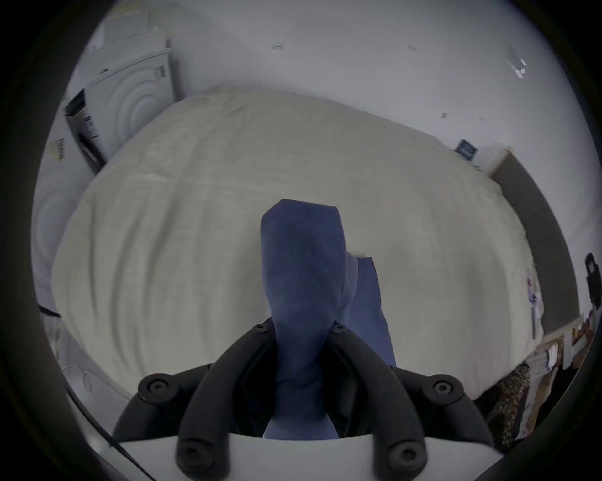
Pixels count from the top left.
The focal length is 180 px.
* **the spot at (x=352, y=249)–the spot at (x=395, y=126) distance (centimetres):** 77.7
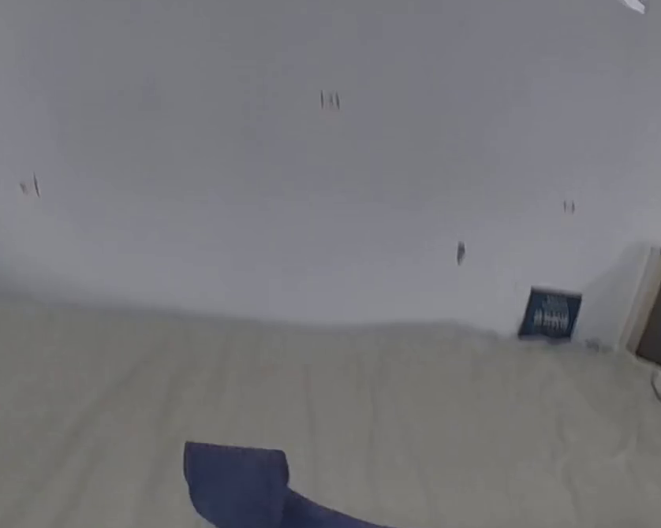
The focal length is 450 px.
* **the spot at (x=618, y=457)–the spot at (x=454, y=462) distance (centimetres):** 32.9
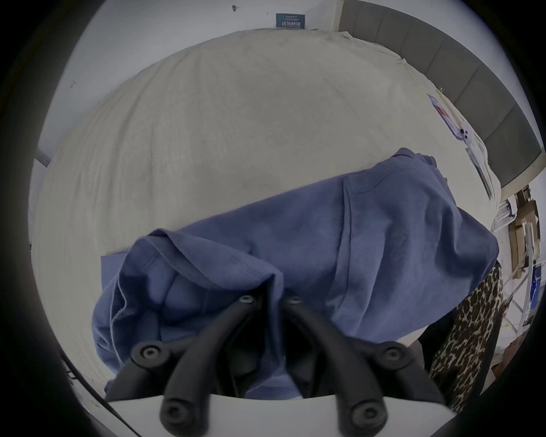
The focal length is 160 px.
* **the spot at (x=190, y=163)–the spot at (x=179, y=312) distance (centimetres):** 14.0
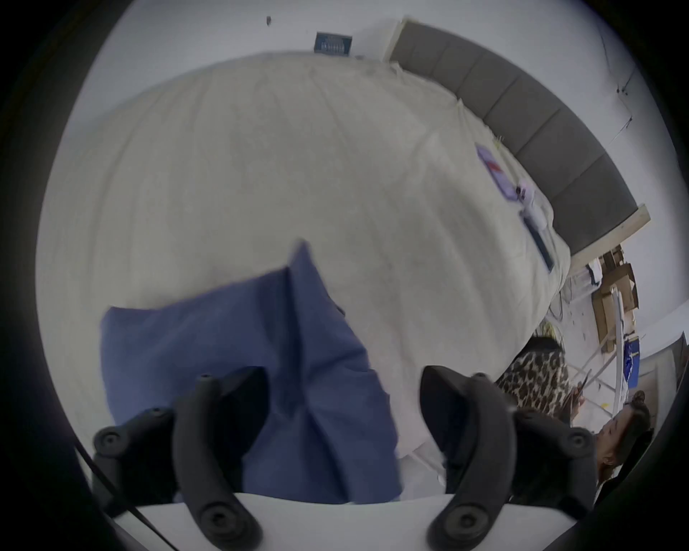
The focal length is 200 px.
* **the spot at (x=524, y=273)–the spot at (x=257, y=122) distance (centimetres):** 49.2
